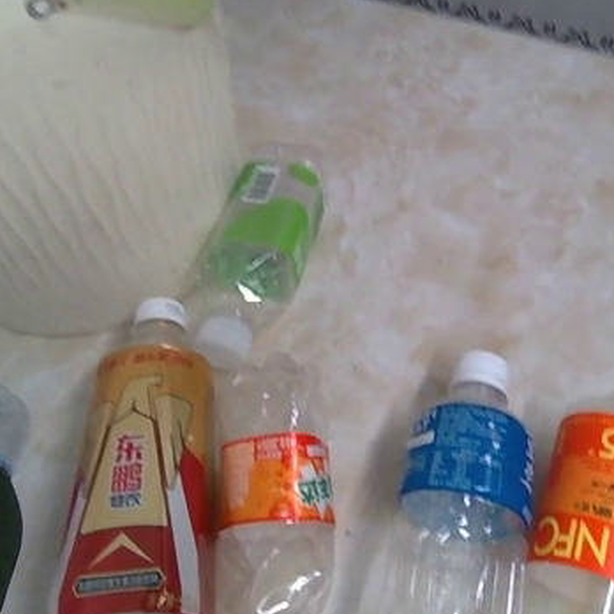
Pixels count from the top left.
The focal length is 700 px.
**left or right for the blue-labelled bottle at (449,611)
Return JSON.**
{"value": "right"}

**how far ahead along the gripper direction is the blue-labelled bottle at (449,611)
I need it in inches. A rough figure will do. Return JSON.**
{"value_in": 6}

